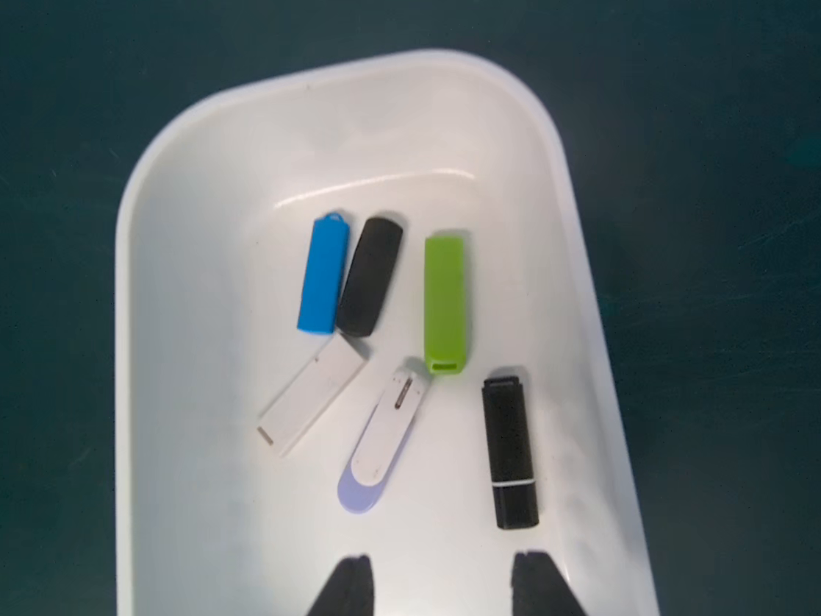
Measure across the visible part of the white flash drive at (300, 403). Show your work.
True span: about 5.7 cm
Edges: (266, 442), (352, 345)
Span in the image = sqrt((352 - 266)^2 + (442 - 345)^2) = 130 px
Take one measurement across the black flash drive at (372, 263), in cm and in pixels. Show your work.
True span: about 5.5 cm
Edges: (351, 336), (386, 218)
Span in the image = sqrt((386 - 351)^2 + (336 - 218)^2) = 123 px
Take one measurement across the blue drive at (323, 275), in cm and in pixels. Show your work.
True span: about 5.4 cm
Edges: (314, 333), (333, 214)
Span in the image = sqrt((333 - 314)^2 + (333 - 214)^2) = 121 px
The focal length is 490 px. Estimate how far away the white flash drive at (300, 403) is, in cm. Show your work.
Distance from the camera = focal length * true span / span in the image = 490 * 5.7 / 130 = 21.5 cm
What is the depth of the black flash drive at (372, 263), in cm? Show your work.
Distance from the camera = focal length * true span / span in the image = 490 * 5.5 / 123 = 21.9 cm
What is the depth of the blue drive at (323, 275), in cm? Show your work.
Distance from the camera = focal length * true span / span in the image = 490 * 5.4 / 121 = 21.9 cm
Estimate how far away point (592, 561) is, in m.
0.185
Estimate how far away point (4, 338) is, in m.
0.255
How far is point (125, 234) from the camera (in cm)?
18.6
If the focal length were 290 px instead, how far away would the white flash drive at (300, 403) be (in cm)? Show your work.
Distance from the camera = focal length * true span / span in the image = 290 * 5.7 / 130 = 12.7 cm
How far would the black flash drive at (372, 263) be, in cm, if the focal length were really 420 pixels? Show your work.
Distance from the camera = focal length * true span / span in the image = 420 * 5.5 / 123 = 18.8 cm
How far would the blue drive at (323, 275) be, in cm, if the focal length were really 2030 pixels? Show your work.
Distance from the camera = focal length * true span / span in the image = 2030 * 5.4 / 121 = 90.6 cm
